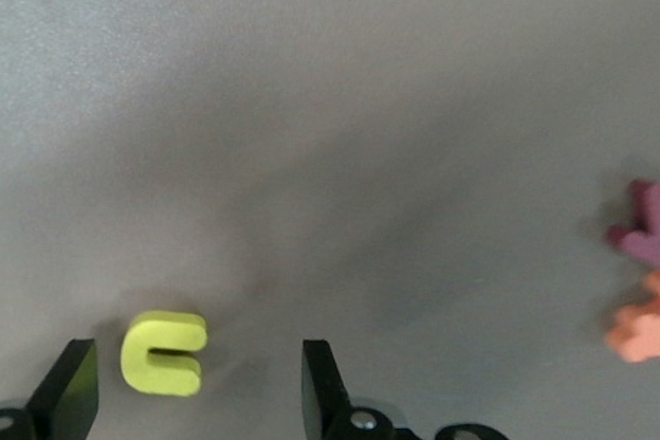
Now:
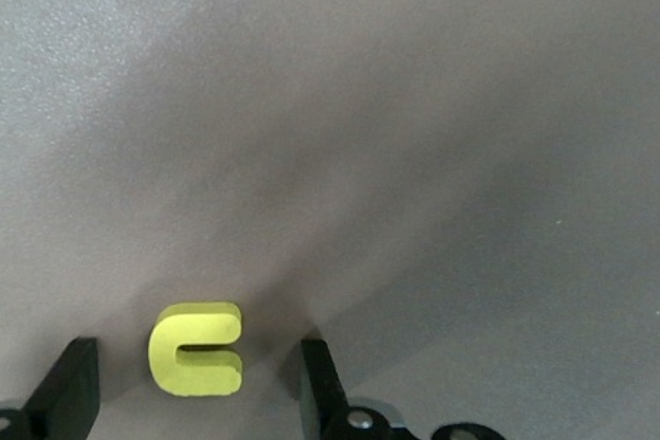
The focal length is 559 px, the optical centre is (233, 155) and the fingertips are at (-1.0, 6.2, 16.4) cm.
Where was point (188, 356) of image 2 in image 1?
[156, 359]
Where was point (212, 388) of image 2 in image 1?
[173, 389]
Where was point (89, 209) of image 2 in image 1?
[86, 218]
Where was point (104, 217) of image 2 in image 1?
[98, 227]
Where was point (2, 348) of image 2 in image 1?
out of view
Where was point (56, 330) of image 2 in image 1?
[45, 329]
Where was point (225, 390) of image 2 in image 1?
[184, 391]
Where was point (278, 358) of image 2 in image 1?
[232, 366]
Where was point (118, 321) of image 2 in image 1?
[97, 322]
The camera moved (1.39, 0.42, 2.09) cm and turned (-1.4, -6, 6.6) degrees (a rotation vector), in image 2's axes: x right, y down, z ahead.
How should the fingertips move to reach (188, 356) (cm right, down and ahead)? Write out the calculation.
Match in image 1: (156, 359)
Lens distortion: small
With the camera's turn undone = (156, 359) rotated by (1.4, 6, -6.6) degrees = (238, 346)
Parallax in x = 238 − 188 = 50 px
Pixels from centre = 238 − 233 = 5 px
Depth = (focal length × move right − pixels from centre × move ahead) / parallax = (559 × 1.39 − 5 × 2.09) / 50 = (777.01 − 10.45) / 50 = 766.56 / 50 = 15.3 cm
Right of the camera = (x − centre x) × depth / focal length = (188 − 233) × 15.3 / 559 = -1.2 cm
Down from the camera = (y − centre y) × depth / focal length = (356 − 155) × 15.3 / 559 = 5.5 cm
From the fingertips = (right, down, depth) − fingertips = (-1.2, 5.5, 15.3) − (-1.0, 6.2, 16.4) = (-0.2, -0.7, -1.1) cm
Would the fingertips close on that exact spot? yes
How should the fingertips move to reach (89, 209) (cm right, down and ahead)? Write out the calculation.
Match in image 1: (86, 218)
Lens distortion: small
With the camera's turn undone = (86, 218) rotated by (1.4, 6, -6.6) degrees = (154, 216)
Parallax in x = 154 − 89 = 65 px
Pixels from centre = 154 − 233 = -79 px
Depth = (focal length × move right − pixels from centre × move ahead) / parallax = (559 × 1.39 − (-79) × 2.09) / 65 = (777.01 − (-165.11)) / 65 = 942.12 / 65 = 14.5 cm
Right of the camera = (x − centre x) × depth / focal length = (89 − 233) × 14.5 / 559 = -3.7 cm
Down from the camera = (y − centre y) × depth / focal length = (209 − 155) × 14.5 / 559 = 1.4 cm
From the fingertips = (right, down, depth) − fingertips = (-3.7, 1.4, 14.5) − (-1.0, 6.2, 16.4) = (-2.7, -4.8, -1.9) cm
Would the fingertips close on that exact spot? no
